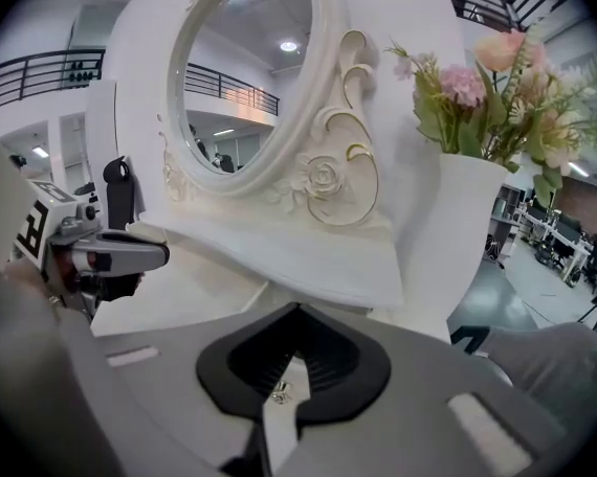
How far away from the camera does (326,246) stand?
0.239m

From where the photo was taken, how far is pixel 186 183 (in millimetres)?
406

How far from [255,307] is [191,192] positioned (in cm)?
42.1

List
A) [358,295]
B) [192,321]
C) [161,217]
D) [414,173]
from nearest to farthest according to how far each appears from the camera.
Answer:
[358,295] → [414,173] → [192,321] → [161,217]

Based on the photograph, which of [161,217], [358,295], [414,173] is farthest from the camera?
[161,217]

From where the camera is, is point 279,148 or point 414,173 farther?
point 279,148

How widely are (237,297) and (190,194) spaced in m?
0.367

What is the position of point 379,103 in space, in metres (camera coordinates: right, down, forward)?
(0.115, -0.190, 0.163)

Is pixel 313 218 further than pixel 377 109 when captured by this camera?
Yes

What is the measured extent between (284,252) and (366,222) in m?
0.136

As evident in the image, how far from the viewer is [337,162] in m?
0.216

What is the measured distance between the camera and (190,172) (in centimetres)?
35.7

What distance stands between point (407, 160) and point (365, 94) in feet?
0.376

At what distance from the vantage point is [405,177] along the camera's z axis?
19.1 centimetres

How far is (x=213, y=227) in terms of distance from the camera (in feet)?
1.018

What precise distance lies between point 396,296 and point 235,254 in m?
0.217

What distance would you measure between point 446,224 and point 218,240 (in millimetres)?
340

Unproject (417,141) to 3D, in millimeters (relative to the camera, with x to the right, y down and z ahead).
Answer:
(165, -131, 163)

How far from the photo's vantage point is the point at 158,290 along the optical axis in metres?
0.261

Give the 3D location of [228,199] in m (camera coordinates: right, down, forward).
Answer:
(-0.166, -0.092, 0.350)

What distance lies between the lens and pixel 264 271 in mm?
197

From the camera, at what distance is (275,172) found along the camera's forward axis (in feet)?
0.865

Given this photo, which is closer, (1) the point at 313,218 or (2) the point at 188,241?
(1) the point at 313,218
